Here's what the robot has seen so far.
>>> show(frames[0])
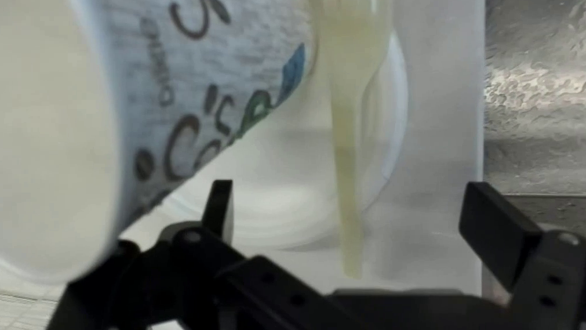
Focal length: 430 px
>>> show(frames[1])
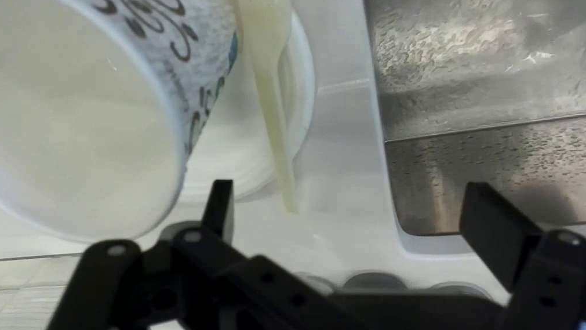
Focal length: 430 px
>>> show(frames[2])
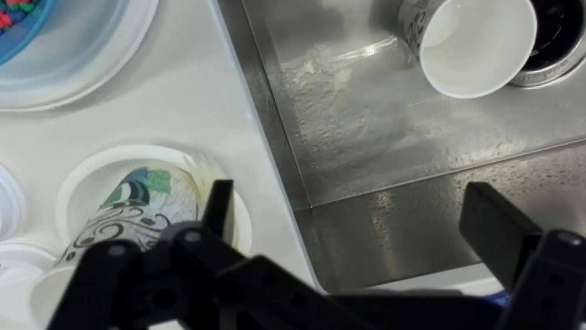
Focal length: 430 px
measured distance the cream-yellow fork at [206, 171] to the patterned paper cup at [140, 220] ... 6.9 centimeters.
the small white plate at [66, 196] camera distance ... 31.4 centimeters.
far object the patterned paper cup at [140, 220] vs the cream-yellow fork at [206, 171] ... The cream-yellow fork.
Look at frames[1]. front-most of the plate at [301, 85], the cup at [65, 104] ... The cup.
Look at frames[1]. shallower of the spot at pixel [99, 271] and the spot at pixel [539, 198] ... The spot at pixel [99, 271].
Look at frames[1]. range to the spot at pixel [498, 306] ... 9.5 centimeters.
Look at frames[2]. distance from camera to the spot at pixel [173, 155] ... 29.7 centimeters.
